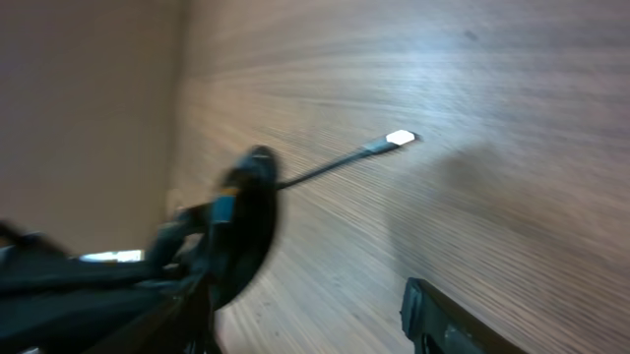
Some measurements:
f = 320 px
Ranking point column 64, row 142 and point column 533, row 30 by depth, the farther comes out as point column 64, row 142.
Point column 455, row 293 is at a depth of 8.4 inches.
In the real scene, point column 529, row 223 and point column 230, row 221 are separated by 6.5 inches, point to point.
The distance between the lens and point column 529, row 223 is 7.1 inches.
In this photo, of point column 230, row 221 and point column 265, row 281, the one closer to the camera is point column 230, row 221.
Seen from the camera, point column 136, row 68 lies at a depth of 31.1 inches.
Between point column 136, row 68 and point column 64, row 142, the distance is 9.7 inches.
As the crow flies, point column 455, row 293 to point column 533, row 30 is 6.6 inches.
